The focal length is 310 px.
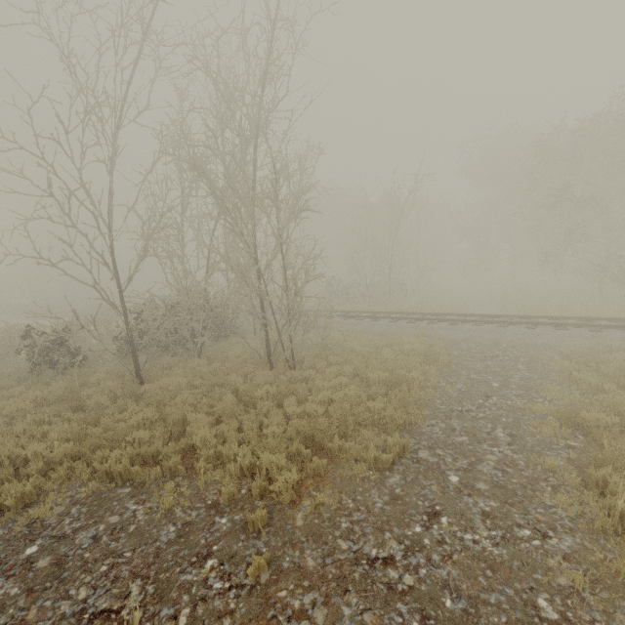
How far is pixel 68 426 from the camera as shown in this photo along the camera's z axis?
8.48m

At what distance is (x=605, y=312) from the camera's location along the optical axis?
16.2 meters

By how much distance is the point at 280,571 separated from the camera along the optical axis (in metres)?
4.23

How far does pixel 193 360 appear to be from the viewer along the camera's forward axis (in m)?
13.5

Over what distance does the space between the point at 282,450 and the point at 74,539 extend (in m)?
3.60

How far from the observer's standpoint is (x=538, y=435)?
22.1 feet

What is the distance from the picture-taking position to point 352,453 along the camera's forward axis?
21.5 feet

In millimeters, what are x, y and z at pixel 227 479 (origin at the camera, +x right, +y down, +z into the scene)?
(-1653, 3241, 6047)

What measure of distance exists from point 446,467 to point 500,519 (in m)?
1.30

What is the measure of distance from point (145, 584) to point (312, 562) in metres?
2.24

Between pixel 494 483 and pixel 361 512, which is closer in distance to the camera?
pixel 361 512

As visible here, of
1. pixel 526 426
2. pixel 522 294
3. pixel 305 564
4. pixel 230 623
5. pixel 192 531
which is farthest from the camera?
pixel 522 294

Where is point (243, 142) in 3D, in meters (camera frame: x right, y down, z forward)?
(-2.56, -6.34, 11.62)

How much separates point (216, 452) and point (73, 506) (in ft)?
8.53

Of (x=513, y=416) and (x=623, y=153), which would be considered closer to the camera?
(x=513, y=416)

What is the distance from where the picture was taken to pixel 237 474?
20.4 ft

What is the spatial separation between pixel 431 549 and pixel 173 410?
7.21 m

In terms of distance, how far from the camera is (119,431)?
24.0 ft

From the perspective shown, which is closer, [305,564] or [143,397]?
[305,564]

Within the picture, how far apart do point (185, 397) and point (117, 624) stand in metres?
6.35

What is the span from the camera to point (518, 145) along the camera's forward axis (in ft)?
104

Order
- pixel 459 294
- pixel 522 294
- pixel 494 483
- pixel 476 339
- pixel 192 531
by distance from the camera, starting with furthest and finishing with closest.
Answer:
pixel 459 294
pixel 522 294
pixel 476 339
pixel 494 483
pixel 192 531
